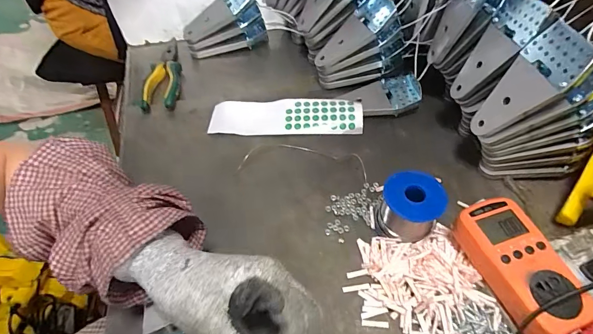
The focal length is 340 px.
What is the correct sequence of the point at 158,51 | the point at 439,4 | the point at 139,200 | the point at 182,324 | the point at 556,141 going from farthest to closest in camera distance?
the point at 158,51 → the point at 439,4 → the point at 556,141 → the point at 139,200 → the point at 182,324

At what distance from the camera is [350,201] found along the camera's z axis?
0.419 m

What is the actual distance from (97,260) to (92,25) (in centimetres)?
96.4

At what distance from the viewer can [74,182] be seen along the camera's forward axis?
1.030ft

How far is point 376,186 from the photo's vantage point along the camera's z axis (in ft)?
1.425

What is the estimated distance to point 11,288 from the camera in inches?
31.23

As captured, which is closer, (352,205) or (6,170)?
(6,170)

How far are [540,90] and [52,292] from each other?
1029 mm

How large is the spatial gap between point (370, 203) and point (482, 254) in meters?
0.139

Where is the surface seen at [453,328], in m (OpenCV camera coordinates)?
(0.148, 0.152, 0.312)

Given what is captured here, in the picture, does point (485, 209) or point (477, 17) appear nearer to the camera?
point (485, 209)

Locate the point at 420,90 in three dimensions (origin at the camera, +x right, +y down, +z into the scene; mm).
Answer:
(189, -116, 509)

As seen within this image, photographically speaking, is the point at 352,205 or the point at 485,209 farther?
the point at 352,205

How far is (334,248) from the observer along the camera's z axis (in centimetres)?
38.2

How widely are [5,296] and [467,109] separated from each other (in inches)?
39.39

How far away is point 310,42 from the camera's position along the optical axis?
579 mm

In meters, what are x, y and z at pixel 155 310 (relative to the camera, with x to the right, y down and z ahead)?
(-0.130, 0.133, 0.324)

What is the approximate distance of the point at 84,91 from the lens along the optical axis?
1798mm

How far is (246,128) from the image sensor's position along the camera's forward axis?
49.9cm

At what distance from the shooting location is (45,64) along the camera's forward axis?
1.027 metres

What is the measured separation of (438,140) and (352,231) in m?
0.201

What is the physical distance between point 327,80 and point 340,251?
288 mm

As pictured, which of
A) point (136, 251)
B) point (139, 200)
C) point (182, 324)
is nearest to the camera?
point (182, 324)
